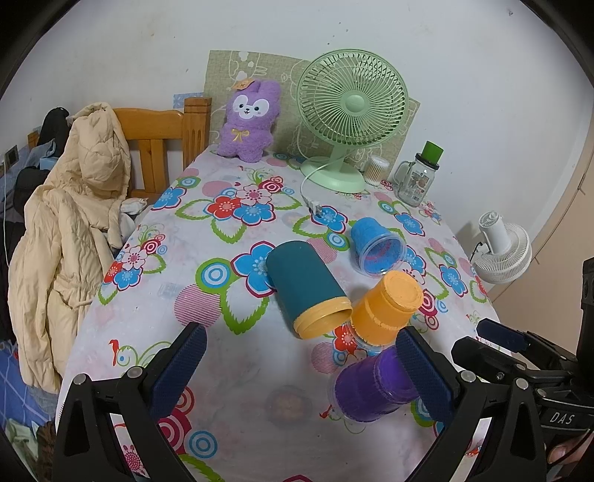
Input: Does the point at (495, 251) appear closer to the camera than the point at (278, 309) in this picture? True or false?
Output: false
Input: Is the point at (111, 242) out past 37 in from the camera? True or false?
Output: false
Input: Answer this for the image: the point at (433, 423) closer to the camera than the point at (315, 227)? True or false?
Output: true
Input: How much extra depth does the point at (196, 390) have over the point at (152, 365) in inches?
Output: ~4.3 in
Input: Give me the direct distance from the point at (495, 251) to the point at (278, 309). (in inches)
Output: ~34.4 in
